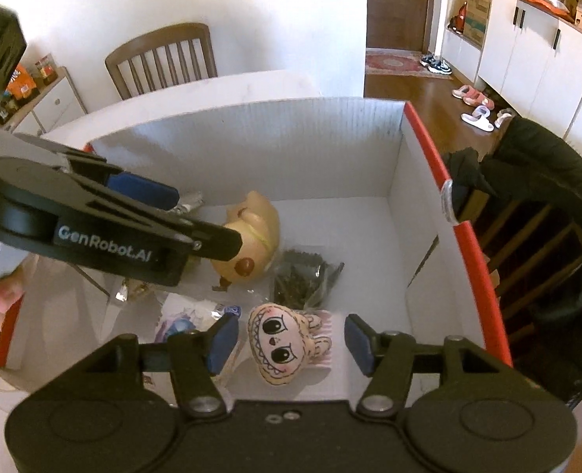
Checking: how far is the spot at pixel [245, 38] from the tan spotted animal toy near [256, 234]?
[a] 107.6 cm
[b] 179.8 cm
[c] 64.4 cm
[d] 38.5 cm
a
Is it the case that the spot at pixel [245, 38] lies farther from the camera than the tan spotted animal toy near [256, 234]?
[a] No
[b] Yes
b
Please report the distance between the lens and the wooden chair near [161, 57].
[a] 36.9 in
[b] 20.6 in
a
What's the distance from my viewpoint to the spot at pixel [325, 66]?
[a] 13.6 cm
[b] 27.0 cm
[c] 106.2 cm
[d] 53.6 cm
c
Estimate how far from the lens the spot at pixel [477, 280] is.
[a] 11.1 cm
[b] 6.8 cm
a
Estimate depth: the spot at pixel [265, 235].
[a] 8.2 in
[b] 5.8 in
a
